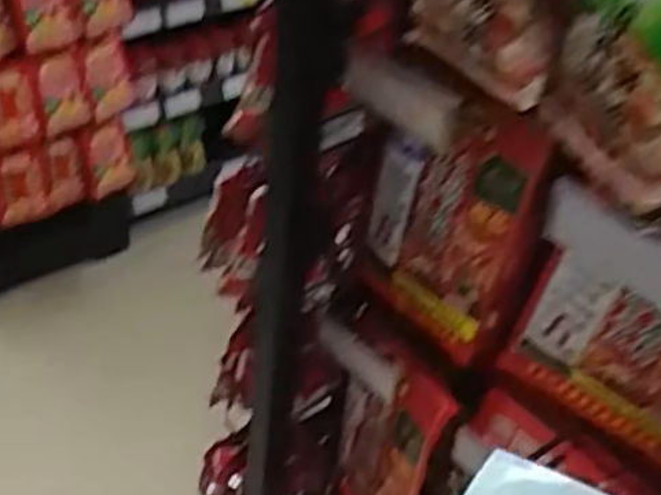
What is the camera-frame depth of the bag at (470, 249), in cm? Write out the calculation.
Opposite edges: (545, 134), (410, 326)
Physical span across the line of sight ≈ 19.4 cm
Span in pixels = √((545 - 410)² + (326 - 134)²) = 235 px
Focal length ≈ 890 px
Distance = focal length · physical span / span in pixels = 890 · 19.4 / 235 = 73.5 cm
